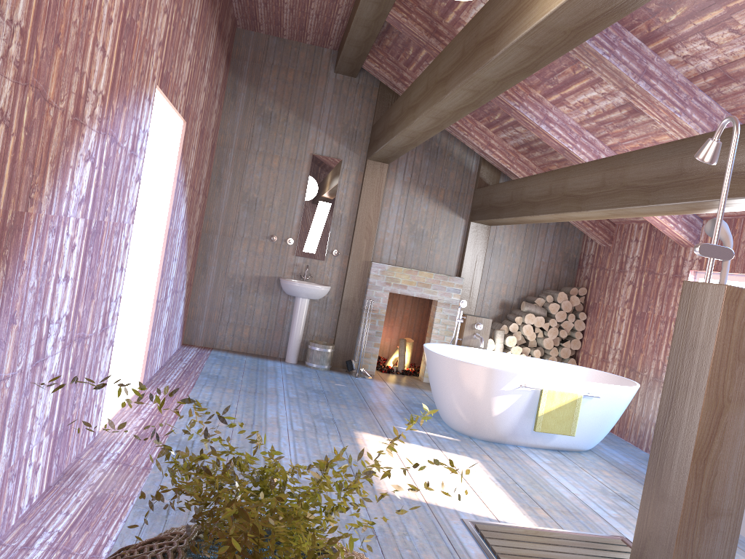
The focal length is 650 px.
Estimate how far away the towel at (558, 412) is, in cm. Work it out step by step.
Edge pixels: (562, 391), (554, 434)
True size ≈ 35.5 cm
Size in pixels = √((562 - 554)² + (434 - 391)²) = 44 px
Depth = focal length · true size / size in pixels = 650 · 35.5 / 44 = 524.4 cm
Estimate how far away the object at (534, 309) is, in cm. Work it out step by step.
Edge pixels: (520, 304), (547, 313)
True size ≈ 33.2 cm
Size in pixels = √((547 - 520)² + (313 - 304)²) = 28 px
Depth = focal length · true size / size in pixels = 650 · 33.2 / 28 = 770.7 cm
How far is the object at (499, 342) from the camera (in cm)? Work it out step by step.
Edge pixels: (498, 329), (498, 351)
True size ≈ 26.0 cm
Size in pixels = 351 - 329 = 22 px
Depth = focal length · true size / size in pixels = 650 · 26.0 / 22 = 768.2 cm
